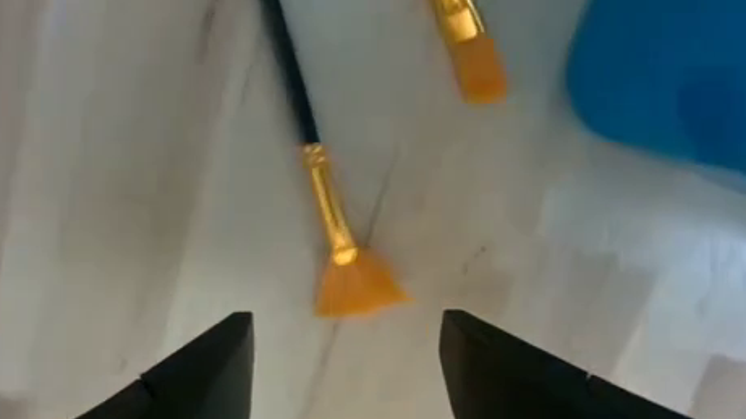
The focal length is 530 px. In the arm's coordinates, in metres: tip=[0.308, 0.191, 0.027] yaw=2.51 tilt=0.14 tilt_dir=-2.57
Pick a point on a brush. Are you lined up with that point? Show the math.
Brush: at (468, 41)
Going straight down, the gripper lands at: (342, 287)
Error right in the picture ≈ 0.031 m
Error up in the picture ≈ 0.063 m
Picture right, in the arm's axes = (cos(yaw), sin(yaw)) = (cos(2.51), sin(2.51)) = (-0.807, 0.590)
Picture up, in the arm's axes = (-sin(yaw), cos(yaw)) = (-0.590, -0.807)
Move = error right × picture right + error up × picture up = 0.031 × (-0.807, 0.590) + 0.063 × (-0.590, -0.807) = (-0.062, -0.033) m
Goal = tip + move = (0.308, 0.191) + (-0.062, -0.033) = (0.246, 0.158) m
Length of the move = √((-0.062)² + (-0.033)²) = 0.070 m
Lined up (within 0.02 m)? 0.070 ≥ 0.02, so no
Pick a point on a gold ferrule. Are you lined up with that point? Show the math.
Gold ferrule: at (314, 154)
Going straight down, the gripper lands at: (342, 287)
Error right in the picture ≈ -0.007 m
Error up in the picture ≈ 0.035 m
Picture right, in the arm's axes = (cos(yaw), sin(yaw)) = (cos(2.51), sin(2.51)) = (-0.807, 0.590)
Picture up, in the arm's axes = (-sin(yaw), cos(yaw)) = (-0.590, -0.807)
Move = error right × picture right + error up × picture up = -0.007 × (-0.807, 0.590) + 0.035 × (-0.590, -0.807) = (-0.015, -0.032) m
Goal = tip + move = (0.308, 0.191) + (-0.015, -0.032) = (0.293, 0.159) m
Length of the move = √((-0.015)² + (-0.032)²) = 0.035 m
Lined up (within 0.02 m)? 0.035 ≥ 0.02, so no
